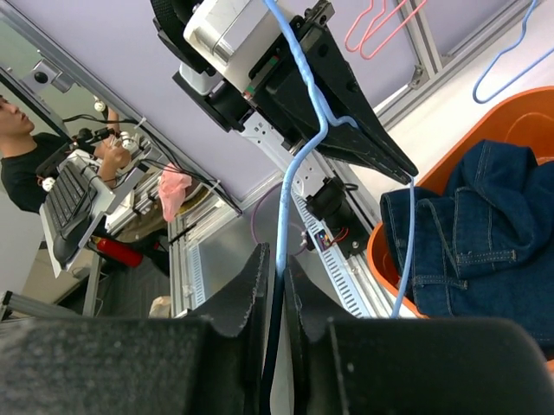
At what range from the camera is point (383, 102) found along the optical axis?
91.8cm

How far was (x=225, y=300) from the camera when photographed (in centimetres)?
8.7

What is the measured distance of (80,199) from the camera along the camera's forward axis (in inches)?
28.62

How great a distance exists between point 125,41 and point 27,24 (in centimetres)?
17.0

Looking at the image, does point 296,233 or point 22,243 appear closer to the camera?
point 296,233

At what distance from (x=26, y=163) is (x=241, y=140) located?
2.775ft

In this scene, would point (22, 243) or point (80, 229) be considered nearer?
point (80, 229)

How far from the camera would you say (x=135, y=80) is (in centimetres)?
75.5

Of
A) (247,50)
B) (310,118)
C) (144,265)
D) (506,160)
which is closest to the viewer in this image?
(247,50)

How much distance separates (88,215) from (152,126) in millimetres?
274

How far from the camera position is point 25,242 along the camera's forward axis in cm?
224.4

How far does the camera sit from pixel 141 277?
8.961 ft

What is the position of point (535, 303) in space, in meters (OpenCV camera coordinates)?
(0.256, 0.092, 0.336)

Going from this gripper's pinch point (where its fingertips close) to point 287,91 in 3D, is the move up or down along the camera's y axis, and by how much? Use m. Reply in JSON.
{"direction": "up", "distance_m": 0.094}

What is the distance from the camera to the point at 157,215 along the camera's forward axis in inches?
60.47

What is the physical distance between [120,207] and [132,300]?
136.8 centimetres

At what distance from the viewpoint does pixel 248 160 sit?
3.177 ft

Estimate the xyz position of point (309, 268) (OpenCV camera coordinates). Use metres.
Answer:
(0.066, 0.129, 0.767)

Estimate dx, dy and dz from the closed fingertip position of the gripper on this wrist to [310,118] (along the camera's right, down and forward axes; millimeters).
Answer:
(22, -81, 77)

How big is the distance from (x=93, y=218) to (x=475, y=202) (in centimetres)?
66.5

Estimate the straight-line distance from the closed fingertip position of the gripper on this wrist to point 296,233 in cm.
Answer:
69.6

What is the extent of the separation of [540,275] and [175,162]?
80.1 centimetres

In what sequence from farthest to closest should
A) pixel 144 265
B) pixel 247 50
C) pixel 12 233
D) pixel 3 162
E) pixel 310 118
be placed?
pixel 144 265 > pixel 12 233 > pixel 3 162 > pixel 310 118 > pixel 247 50

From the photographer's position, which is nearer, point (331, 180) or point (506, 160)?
point (506, 160)

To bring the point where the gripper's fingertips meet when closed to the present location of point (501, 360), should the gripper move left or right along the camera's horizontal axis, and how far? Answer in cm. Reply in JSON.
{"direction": "right", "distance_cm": 2.2}

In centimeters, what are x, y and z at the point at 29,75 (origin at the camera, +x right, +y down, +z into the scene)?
(-50.2, -27.2, 67.1)

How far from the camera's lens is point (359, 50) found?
816 mm
